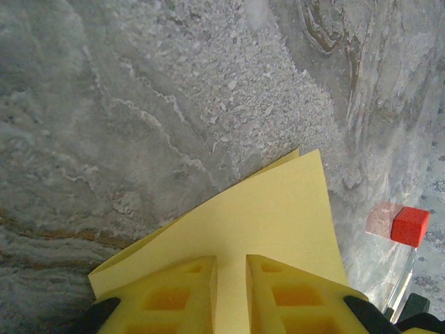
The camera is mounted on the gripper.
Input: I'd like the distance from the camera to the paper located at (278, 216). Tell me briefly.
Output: 118 millimeters.
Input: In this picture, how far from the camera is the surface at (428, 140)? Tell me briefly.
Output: That's 432 millimeters.
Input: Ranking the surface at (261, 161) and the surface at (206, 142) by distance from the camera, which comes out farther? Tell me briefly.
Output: The more distant is the surface at (261, 161).
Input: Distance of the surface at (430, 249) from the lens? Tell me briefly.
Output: The camera is 578 millimeters from the surface at (430, 249).
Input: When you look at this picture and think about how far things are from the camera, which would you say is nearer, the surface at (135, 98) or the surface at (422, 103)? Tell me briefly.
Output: the surface at (135, 98)
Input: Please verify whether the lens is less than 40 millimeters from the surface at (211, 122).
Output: No.
